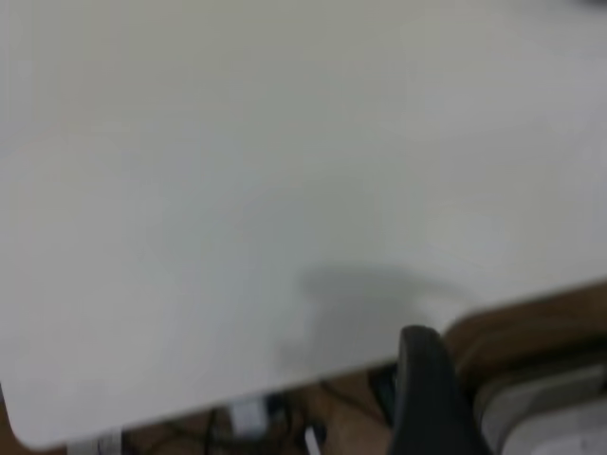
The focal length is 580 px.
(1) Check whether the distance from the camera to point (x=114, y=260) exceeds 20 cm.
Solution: Yes
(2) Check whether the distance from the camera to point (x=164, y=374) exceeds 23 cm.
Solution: Yes
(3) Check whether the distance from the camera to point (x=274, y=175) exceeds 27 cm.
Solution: Yes
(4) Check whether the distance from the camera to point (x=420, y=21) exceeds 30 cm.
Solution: Yes
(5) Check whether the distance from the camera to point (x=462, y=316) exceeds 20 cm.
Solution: Yes
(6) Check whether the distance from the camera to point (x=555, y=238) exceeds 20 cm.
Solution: Yes
